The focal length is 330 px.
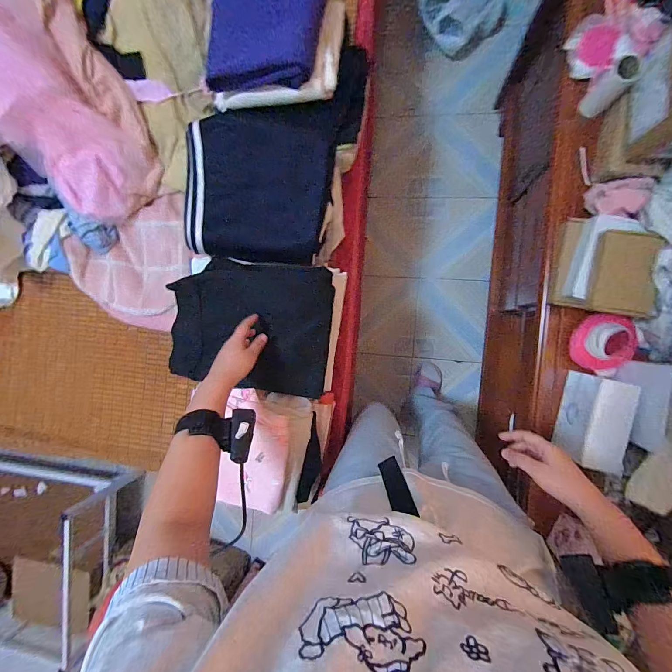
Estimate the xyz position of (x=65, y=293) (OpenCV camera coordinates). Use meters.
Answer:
(-0.764, -0.120, 0.931)

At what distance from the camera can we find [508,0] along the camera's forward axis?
1.104 m

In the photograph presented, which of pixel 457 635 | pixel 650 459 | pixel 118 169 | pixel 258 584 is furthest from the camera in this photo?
pixel 118 169

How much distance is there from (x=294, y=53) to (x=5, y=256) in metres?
0.850

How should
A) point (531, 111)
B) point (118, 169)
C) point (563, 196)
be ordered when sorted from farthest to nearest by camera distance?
point (531, 111) > point (118, 169) > point (563, 196)

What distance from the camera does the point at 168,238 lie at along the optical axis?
33.81 inches

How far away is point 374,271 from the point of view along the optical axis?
4.250ft

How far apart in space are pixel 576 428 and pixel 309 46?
819 mm

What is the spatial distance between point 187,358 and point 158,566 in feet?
1.370

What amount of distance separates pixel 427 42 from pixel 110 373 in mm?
1525

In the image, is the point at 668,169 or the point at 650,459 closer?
the point at 650,459

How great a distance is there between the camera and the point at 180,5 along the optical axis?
0.782 metres

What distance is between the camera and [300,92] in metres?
0.598

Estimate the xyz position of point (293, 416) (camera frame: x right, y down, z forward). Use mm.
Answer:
(-77, 145, 595)

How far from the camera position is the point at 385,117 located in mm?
1257

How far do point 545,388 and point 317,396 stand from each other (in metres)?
0.462

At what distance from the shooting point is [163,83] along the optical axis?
76.9 centimetres

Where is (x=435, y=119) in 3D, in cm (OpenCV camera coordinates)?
(37.6, -81.8, 124.4)

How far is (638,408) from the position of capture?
0.544 meters

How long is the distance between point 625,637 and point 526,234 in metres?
0.840

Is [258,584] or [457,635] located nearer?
[457,635]

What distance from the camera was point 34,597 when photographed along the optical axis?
1.391m

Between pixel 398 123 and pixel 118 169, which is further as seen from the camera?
pixel 398 123
